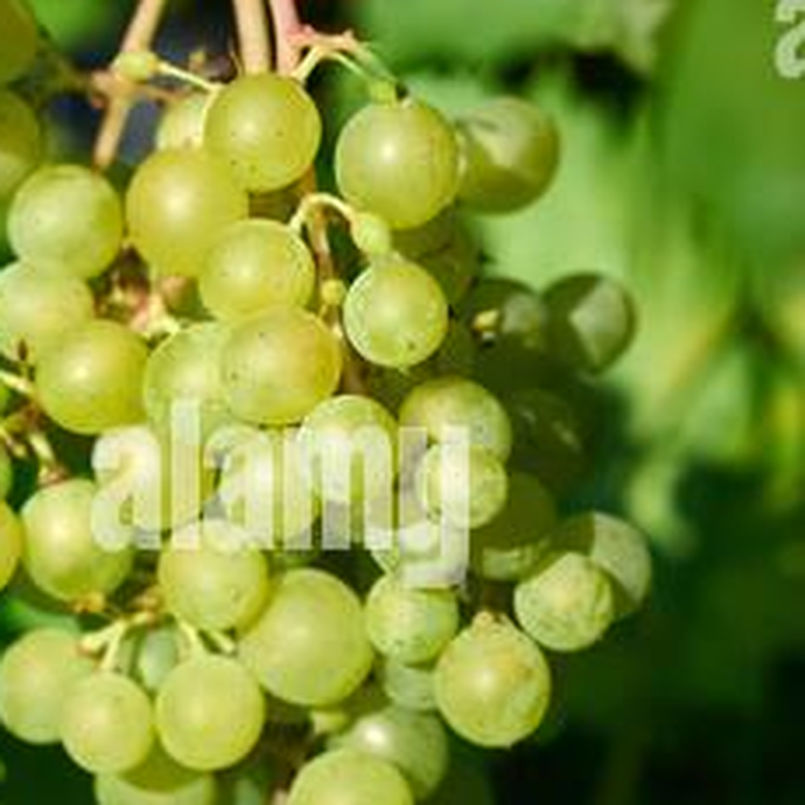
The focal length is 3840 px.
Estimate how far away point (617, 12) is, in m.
0.65
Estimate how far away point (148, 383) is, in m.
0.54
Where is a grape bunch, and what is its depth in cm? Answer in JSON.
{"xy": [260, 540], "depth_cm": 53.4}
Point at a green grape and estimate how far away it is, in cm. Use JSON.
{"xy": [180, 208], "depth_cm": 52.8}
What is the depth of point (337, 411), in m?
0.52
